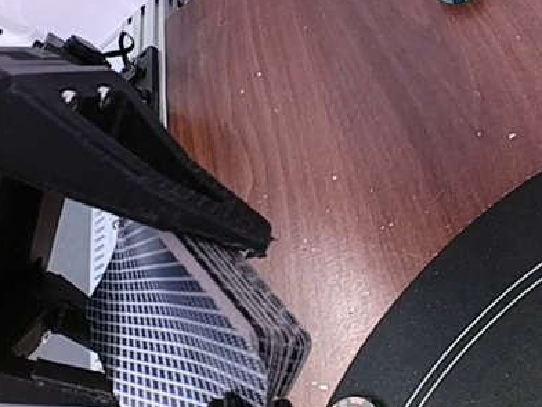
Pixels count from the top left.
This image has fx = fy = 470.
Can you tell me whether the surface at (375, 71) or the surface at (167, 248) is closer to the camera?
Answer:
The surface at (167, 248)
What's the distance from my viewpoint to the surface at (416, 346)? Answer in inches. A rough figure will do.
Answer:
10 in
Would you say the surface at (120, 126) or the surface at (447, 132) is farther from the camera?
Answer:
The surface at (447, 132)
What's the distance from my viewpoint to the surface at (109, 184)? Answer in inches. A rough figure will do.
Answer:
4 in
I'd like the distance from the camera to the surface at (326, 258). Answer in inches. A rough figure will do.
Answer:
12 in
what's the real distance the surface at (416, 346) to the surface at (326, 258)
Answer in inches. A rough figure will do.
Answer:
3 in
I need the actual distance from the surface at (447, 132) to the surface at (120, 126), not the on-screen one. Answer in inches. A rough figure will do.
Answer:
9 in
